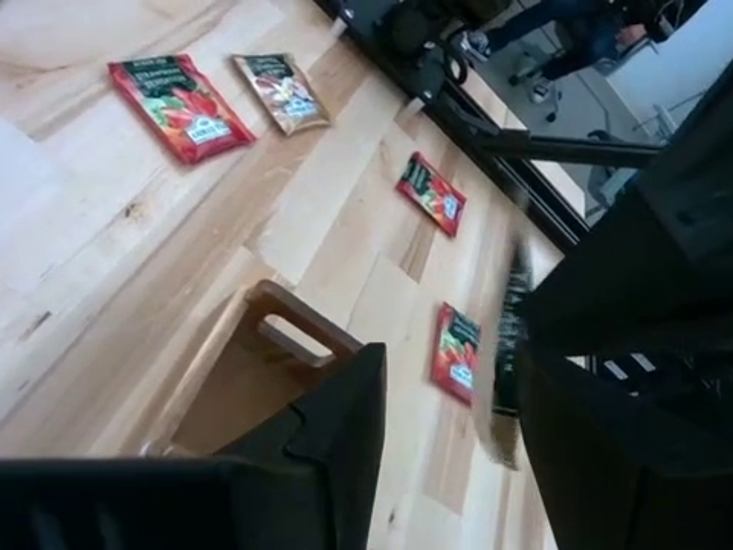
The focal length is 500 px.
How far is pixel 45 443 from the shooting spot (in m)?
0.215

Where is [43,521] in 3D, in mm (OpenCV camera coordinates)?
(-23, 18, 37)

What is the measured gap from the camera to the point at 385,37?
19.49 inches

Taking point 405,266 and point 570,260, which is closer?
point 570,260

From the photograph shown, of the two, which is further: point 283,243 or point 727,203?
point 283,243

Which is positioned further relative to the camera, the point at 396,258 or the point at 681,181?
the point at 396,258

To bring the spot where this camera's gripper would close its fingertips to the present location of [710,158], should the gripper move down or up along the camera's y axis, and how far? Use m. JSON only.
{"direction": "up", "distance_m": 0.044}

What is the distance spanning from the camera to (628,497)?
5.9 cm

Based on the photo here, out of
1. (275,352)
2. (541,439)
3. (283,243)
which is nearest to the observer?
(541,439)

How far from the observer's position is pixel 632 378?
702 mm

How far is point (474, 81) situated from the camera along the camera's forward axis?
63.6 cm

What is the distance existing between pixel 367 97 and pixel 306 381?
0.997 feet

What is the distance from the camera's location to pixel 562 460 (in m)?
0.078

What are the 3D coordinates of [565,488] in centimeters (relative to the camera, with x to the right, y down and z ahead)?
(3.2, 3.5, 7.7)

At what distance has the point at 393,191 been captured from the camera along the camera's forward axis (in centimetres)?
43.8

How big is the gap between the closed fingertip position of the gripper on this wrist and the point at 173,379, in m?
0.192

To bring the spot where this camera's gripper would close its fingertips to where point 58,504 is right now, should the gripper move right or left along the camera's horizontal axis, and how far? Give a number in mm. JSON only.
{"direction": "left", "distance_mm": 42}

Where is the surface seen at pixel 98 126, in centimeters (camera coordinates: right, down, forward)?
(-15.1, -8.4, 29.3)

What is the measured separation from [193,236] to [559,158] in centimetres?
39.8

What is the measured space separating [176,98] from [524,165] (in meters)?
0.405

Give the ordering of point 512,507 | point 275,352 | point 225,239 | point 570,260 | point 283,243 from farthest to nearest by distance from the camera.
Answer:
point 512,507
point 283,243
point 225,239
point 275,352
point 570,260

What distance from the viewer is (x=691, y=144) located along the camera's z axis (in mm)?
97

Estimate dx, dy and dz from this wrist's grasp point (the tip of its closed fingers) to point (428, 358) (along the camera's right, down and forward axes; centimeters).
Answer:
(2.8, 4.4, 26.8)

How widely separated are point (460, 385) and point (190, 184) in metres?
0.239

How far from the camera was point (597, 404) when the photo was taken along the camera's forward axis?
7.1 cm

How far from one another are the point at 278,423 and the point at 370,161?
38.7 centimetres

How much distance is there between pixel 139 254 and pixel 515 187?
431 mm
